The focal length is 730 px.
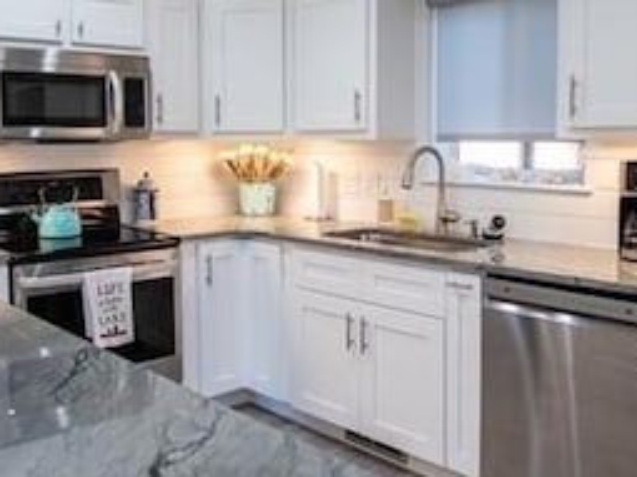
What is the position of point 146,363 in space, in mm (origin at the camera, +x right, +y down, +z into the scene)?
(-812, 566, 3447)

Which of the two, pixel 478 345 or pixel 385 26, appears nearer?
pixel 478 345

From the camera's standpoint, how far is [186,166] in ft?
13.7

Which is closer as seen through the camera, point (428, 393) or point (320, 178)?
point (428, 393)

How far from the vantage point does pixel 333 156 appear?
414 centimetres

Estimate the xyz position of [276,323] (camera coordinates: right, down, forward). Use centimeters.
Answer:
(-22, 40, 366)

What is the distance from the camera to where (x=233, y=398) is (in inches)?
154

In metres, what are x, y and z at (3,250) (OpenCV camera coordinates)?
(-1.33, 0.05, 3.01)

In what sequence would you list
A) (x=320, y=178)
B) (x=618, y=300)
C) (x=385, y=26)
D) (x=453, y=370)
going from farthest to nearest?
(x=320, y=178), (x=385, y=26), (x=453, y=370), (x=618, y=300)

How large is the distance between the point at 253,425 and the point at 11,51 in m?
2.48

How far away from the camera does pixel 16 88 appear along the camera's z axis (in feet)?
10.3

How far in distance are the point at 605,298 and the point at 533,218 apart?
0.91m

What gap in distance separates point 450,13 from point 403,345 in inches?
64.3

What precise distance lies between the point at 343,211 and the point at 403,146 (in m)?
0.53

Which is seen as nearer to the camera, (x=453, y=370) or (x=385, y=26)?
(x=453, y=370)

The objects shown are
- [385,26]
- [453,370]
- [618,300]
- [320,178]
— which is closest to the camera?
[618,300]

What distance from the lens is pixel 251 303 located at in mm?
3722

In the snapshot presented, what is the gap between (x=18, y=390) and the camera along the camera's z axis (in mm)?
1405

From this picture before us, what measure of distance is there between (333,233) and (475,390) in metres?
1.08

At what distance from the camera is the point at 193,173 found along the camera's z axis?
4.22 meters

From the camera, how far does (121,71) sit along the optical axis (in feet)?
11.4

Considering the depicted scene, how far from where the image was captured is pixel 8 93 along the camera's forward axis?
3.12 meters

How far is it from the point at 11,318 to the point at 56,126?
1586 millimetres
